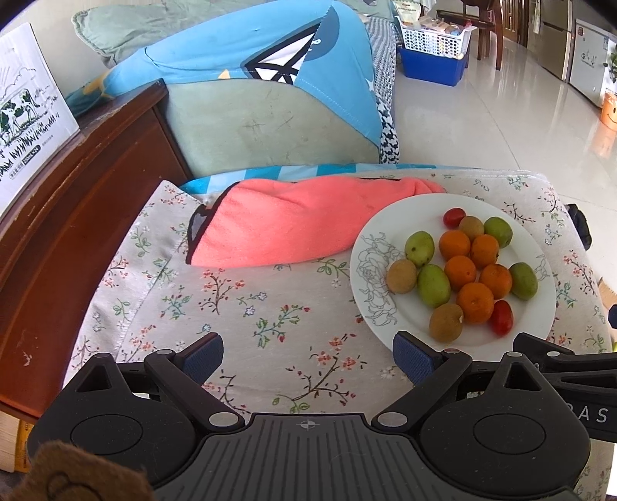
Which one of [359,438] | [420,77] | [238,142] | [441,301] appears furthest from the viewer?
[420,77]

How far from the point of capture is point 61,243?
229 millimetres

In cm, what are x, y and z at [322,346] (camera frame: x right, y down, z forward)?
(1.1, 6.5, 23.1)

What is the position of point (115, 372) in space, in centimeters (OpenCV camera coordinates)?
(-6.5, 3.5, 7.6)

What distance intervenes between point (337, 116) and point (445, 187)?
0.164m

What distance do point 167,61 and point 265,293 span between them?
0.355 meters

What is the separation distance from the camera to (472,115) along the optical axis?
1031 mm

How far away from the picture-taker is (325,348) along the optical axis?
0.230 metres

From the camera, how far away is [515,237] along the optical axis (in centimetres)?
24.5

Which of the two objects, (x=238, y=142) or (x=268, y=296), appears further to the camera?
(x=238, y=142)

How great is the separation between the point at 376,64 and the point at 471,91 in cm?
104.7

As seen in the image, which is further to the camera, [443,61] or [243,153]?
[443,61]

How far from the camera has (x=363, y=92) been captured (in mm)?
306

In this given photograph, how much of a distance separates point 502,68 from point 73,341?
280.8cm

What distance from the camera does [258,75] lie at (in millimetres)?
301

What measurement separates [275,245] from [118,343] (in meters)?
0.213

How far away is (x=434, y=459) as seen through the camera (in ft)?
0.149

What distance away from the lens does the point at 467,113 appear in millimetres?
1045

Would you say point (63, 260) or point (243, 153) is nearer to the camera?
point (63, 260)

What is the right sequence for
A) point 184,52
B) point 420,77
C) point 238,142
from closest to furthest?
point 184,52 < point 238,142 < point 420,77

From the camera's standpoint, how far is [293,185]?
33.3 centimetres

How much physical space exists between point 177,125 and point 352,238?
33.5 centimetres

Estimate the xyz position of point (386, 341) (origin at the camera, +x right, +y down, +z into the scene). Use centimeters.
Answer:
(5.8, 5.6, 20.7)
